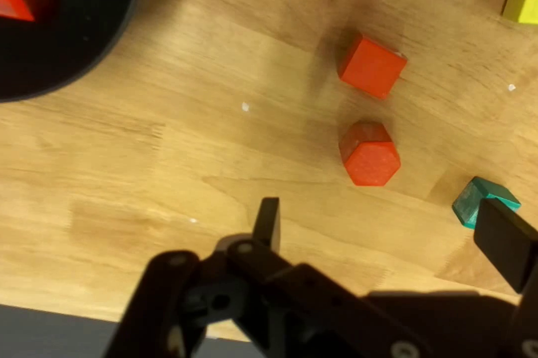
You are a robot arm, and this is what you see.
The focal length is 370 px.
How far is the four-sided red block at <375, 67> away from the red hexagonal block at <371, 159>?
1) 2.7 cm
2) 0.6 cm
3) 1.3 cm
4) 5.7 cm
4
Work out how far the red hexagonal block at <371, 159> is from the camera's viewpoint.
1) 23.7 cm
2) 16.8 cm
1
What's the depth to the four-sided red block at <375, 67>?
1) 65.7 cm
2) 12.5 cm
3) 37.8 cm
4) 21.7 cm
4
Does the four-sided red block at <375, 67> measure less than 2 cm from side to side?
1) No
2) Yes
1
